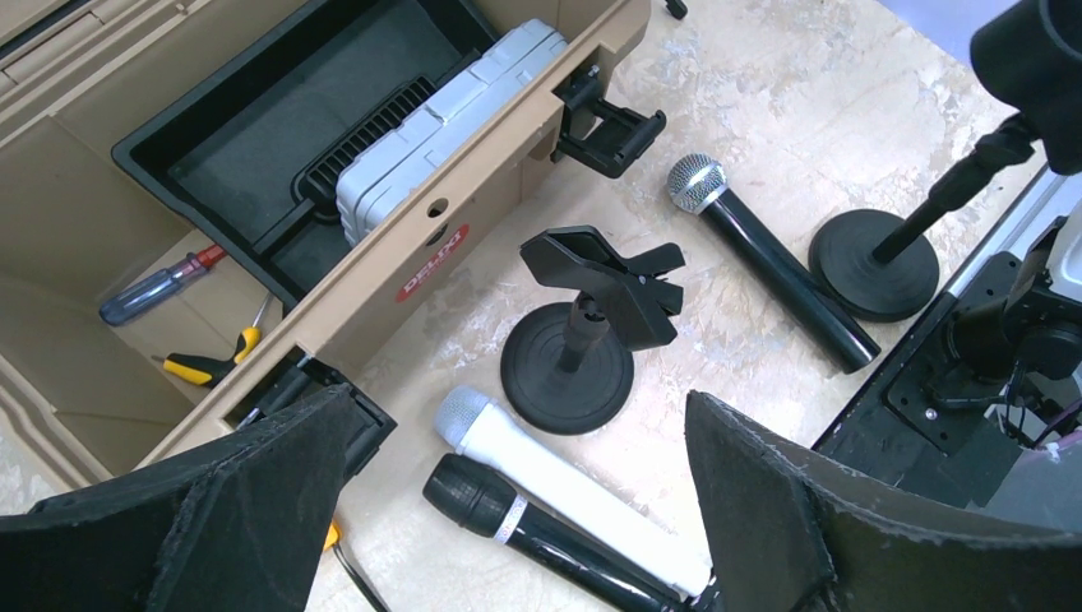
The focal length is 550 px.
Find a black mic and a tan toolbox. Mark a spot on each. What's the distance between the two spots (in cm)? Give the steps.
Black mic: pixel (701, 194), depth ≈ 47.0 cm
Tan toolbox: pixel (106, 60), depth ≈ 33.0 cm
Offset in the image plane ≈ 40.4 cm
Depth offset = 47.0 - 33.0 = 14.0 cm
Distance = √(offset in the image plane² + depth offset²) = √(40.4² + 14.0²) = 42.8 cm
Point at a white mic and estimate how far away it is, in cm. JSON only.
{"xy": [479, 430], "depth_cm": 39.8}
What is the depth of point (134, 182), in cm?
39.1
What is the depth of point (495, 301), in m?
0.474
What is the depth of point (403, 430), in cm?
43.9
